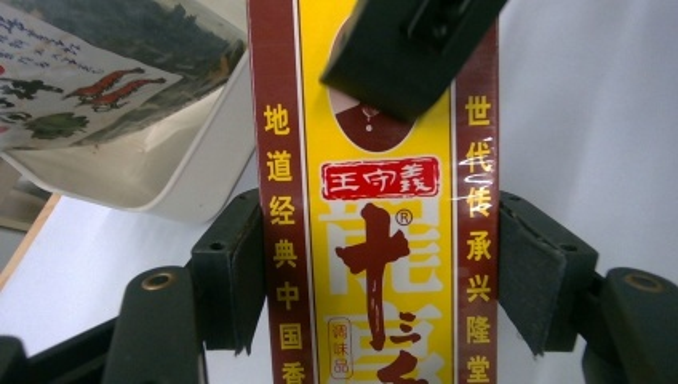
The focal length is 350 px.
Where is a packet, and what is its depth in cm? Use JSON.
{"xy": [379, 192], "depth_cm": 7.6}
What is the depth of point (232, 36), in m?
0.186
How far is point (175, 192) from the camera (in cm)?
19.2
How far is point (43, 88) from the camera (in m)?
0.149
